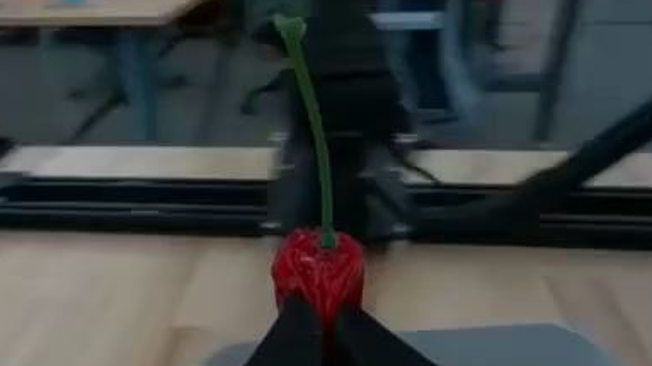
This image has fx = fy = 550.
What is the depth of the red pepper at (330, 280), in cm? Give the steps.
Actual size ≈ 1.9 cm
Edges: (279, 248), (359, 299)
Apparent size = √((359 - 279)² + (299 - 248)²) = 95 px
Distance = focal length × actual size / apparent size = 550 × 1.9 / 95 = 11.0 cm
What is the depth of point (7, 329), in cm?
41.9
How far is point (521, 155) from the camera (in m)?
0.610
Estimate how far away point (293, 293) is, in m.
0.109
